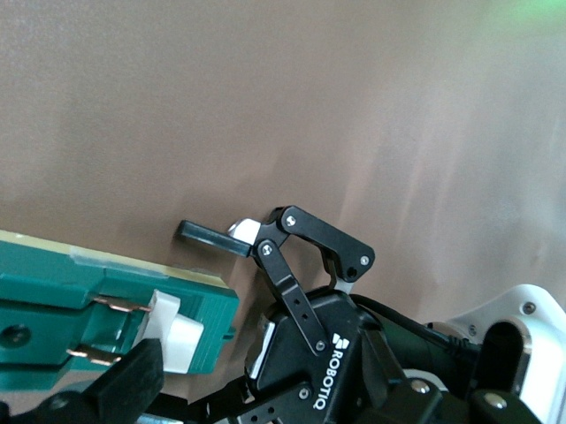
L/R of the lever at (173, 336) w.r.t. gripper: left
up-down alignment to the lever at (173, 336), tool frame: up by 0.2 in
